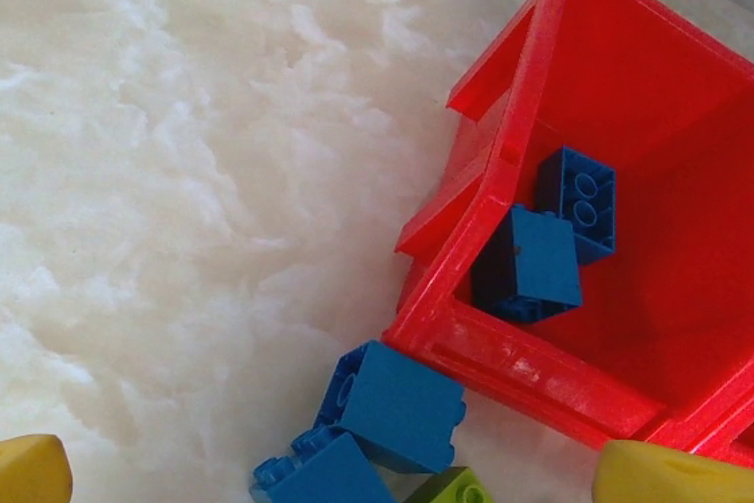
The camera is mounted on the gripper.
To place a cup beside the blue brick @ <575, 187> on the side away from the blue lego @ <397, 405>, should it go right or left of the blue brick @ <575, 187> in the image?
right
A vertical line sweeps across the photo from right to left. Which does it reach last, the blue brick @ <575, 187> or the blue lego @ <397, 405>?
the blue lego
